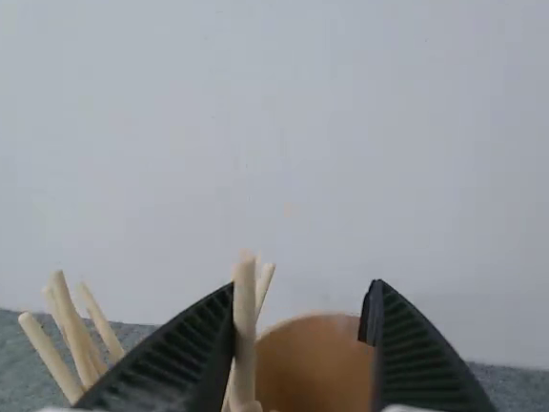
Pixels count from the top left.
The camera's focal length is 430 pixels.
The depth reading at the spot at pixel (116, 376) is 3.4 in.
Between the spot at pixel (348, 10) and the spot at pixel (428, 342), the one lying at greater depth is the spot at pixel (348, 10).
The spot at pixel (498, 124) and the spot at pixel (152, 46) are 10.9 in apart.
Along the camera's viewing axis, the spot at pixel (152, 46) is 14.3 in out.
